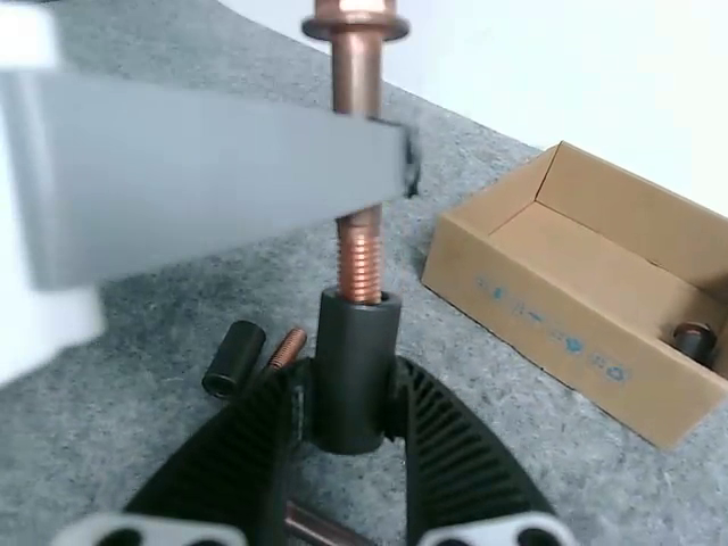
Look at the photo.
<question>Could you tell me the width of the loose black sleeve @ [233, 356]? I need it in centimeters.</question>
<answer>1.8</answer>
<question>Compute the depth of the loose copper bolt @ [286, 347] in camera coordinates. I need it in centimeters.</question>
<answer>24.6</answer>
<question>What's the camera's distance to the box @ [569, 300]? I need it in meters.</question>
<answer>0.240</answer>
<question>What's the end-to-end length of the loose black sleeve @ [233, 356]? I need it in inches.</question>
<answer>1.5</answer>
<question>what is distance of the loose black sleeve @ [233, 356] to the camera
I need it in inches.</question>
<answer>9.0</answer>
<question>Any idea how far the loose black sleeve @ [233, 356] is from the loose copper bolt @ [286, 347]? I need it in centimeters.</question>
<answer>2.7</answer>
